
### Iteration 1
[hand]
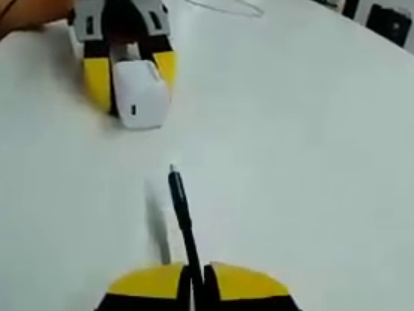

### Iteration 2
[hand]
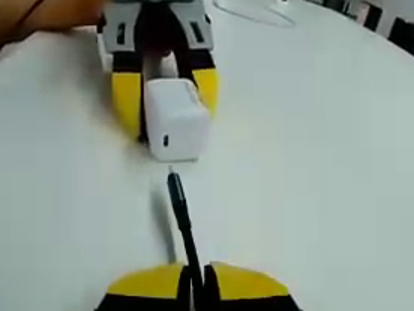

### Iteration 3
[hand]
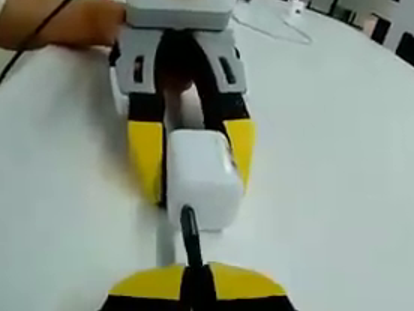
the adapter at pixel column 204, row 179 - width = 1.5 inches
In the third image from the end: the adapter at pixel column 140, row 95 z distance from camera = 8.8 inches
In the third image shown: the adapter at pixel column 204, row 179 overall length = 2.2 inches
